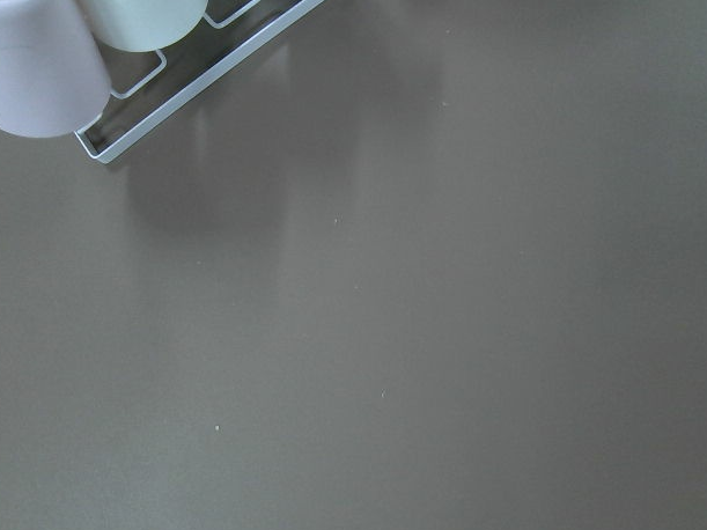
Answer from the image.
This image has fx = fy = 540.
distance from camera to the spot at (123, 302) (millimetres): 388
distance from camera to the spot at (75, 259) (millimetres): 395
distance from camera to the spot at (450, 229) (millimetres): 366
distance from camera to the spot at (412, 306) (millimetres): 364
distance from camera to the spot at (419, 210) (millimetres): 370
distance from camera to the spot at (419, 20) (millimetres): 382
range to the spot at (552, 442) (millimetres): 345
